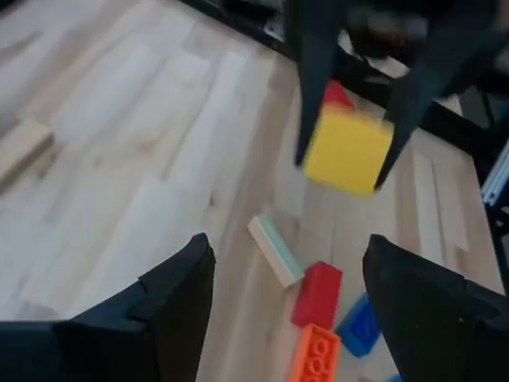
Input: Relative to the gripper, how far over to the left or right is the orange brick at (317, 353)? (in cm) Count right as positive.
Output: +4.3
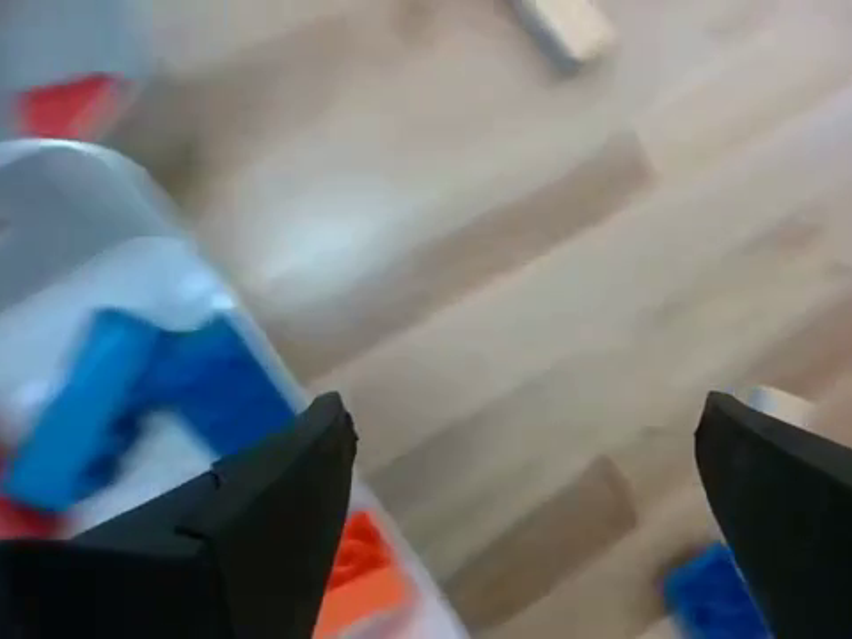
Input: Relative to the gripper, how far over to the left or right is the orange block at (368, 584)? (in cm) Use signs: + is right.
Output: -4.5
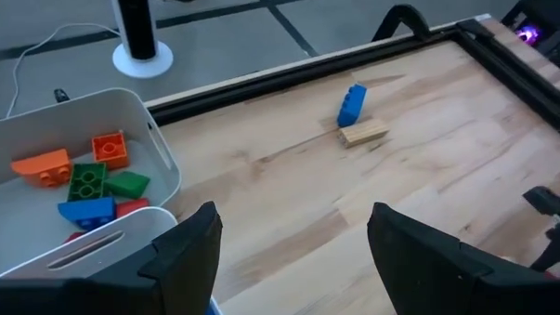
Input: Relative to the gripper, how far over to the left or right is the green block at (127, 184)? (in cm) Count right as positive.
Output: -15.6
